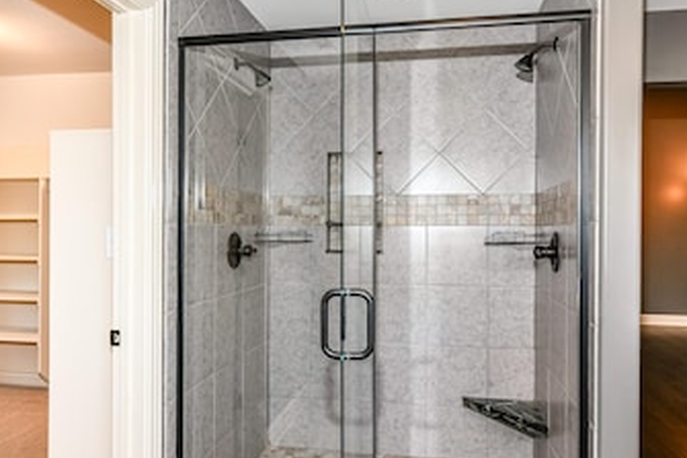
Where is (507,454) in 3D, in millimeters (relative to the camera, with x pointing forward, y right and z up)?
(3276, 911, -1246)

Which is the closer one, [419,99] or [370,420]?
[370,420]

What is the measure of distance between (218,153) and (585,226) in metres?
1.32

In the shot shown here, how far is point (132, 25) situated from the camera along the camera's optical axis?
6.71 ft

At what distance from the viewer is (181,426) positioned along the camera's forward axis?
87.5 inches

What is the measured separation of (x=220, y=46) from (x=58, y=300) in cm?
133

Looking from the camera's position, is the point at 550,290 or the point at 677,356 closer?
the point at 550,290

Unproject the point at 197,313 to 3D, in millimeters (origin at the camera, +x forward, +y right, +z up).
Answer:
(2211, -541, -311)

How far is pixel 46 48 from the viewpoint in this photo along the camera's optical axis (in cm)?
407

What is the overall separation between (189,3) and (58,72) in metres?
3.03

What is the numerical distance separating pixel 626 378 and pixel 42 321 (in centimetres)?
434

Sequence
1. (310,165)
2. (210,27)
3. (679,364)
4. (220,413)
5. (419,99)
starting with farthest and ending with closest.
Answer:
(679,364) > (419,99) > (210,27) > (220,413) > (310,165)

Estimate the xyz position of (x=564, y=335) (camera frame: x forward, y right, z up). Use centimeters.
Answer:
(235, 89, -42)

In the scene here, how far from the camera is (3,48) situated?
407 cm

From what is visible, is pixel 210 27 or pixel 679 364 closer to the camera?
pixel 210 27

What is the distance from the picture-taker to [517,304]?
3.24 metres

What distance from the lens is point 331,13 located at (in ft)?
10.3

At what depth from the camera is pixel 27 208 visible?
514 cm

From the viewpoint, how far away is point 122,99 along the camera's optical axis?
6.71 feet

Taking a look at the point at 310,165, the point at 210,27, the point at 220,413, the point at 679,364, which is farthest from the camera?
the point at 679,364

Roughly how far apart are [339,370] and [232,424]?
0.51 m

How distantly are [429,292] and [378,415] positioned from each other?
0.73 metres

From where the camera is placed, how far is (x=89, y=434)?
258 cm
